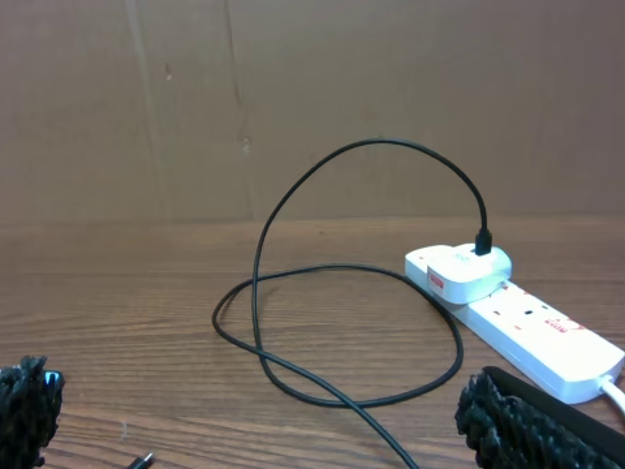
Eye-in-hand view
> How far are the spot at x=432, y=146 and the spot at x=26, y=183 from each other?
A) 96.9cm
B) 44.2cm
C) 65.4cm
C
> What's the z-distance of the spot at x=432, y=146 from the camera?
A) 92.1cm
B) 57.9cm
B
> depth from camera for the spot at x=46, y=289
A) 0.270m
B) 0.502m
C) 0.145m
B
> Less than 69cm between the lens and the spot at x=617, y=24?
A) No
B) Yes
B
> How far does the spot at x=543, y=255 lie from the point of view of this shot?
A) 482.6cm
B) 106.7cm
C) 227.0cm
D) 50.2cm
D
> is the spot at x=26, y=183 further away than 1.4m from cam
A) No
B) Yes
A
